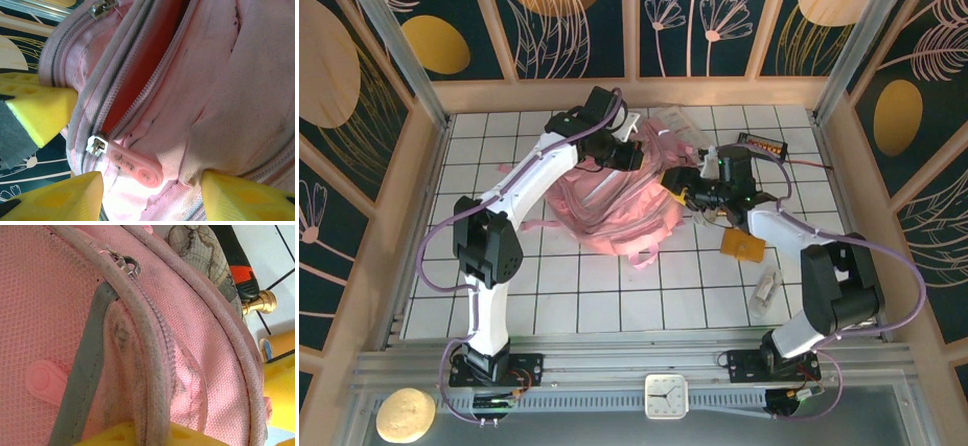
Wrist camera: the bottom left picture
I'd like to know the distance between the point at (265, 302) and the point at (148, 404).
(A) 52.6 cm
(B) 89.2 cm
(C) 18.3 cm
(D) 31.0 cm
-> D
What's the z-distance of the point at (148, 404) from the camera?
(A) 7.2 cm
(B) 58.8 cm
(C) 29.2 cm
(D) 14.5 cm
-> A
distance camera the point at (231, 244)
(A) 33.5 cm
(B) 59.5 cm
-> A
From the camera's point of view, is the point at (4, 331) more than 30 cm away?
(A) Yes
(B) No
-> B
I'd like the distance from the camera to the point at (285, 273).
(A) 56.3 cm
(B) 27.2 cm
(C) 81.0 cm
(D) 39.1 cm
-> D
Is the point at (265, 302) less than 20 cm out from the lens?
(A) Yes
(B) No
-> B
